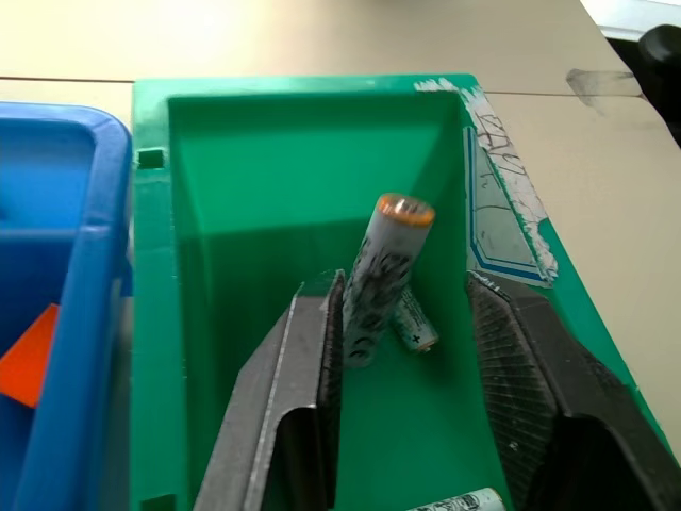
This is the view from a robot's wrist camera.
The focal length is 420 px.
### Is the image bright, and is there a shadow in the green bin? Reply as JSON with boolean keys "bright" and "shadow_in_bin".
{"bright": true, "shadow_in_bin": true}

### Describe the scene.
A gripper with two dark jaws reaches into a green plastic bin holding a few cylindrical batteries, one of them tilted upright. To the left is part of a blue bin with an orange object inside. Both bins sit on a beige surface.

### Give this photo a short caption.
Gripper over batteries in a green bin

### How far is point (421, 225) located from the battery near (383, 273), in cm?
2.3

